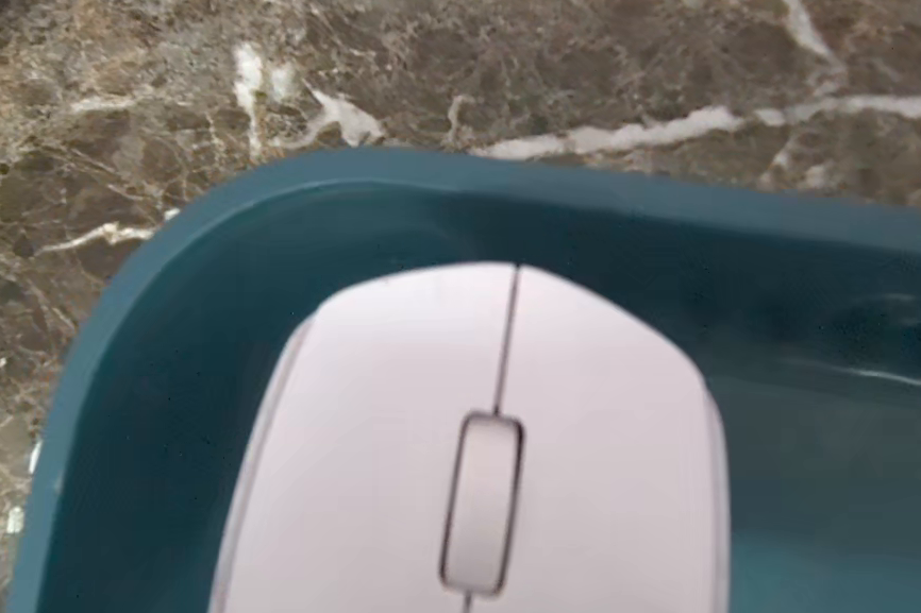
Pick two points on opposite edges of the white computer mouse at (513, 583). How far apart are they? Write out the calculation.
Actual size ~ 5.4 cm
Edge pixels: (216, 583), (726, 583)
Size in the image = 726 - 216 = 510 px
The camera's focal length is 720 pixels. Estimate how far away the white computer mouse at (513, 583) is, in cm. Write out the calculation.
Distance from the camera = focal length * actual size / size in the image = 720 * 5.4 / 510 = 7.6 cm
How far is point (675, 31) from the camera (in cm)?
16.9
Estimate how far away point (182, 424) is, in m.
0.132
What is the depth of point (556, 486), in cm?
7.6
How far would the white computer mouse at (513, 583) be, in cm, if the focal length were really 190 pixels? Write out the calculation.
Distance from the camera = focal length * actual size / size in the image = 190 * 5.4 / 510 = 2.0 cm
